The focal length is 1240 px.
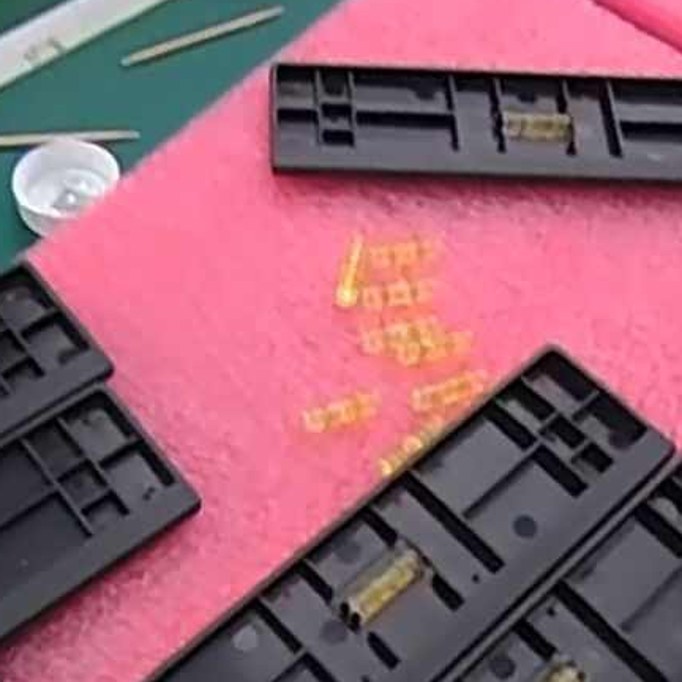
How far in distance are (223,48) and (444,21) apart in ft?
0.246

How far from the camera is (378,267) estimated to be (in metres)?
0.340

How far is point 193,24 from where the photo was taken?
0.412m

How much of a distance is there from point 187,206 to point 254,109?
0.040m

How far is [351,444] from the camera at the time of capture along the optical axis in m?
0.312

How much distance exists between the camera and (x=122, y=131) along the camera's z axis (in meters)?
0.386

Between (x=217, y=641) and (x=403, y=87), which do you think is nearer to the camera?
(x=217, y=641)

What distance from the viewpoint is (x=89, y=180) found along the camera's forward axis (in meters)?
0.371

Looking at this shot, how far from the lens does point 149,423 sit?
0.310m

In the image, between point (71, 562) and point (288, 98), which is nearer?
point (71, 562)

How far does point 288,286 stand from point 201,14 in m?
0.126

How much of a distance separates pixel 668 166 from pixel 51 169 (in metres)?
0.183

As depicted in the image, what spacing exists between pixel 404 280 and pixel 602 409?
0.205ft

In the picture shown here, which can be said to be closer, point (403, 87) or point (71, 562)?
point (71, 562)

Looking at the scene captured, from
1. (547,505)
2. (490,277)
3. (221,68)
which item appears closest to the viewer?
(547,505)

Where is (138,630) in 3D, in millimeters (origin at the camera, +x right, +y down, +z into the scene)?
(-46, 65, 281)

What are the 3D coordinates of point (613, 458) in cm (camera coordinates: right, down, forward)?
(6.7, 2.9, 31.2)

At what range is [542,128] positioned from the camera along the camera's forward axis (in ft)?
1.229

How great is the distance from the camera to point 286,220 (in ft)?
1.154

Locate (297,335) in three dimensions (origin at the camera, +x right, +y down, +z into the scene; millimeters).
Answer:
(-12, -2, 330)

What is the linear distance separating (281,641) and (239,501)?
3.8 cm

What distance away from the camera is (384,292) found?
13.24 inches

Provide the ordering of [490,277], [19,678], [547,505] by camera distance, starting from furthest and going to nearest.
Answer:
[490,277] > [547,505] > [19,678]
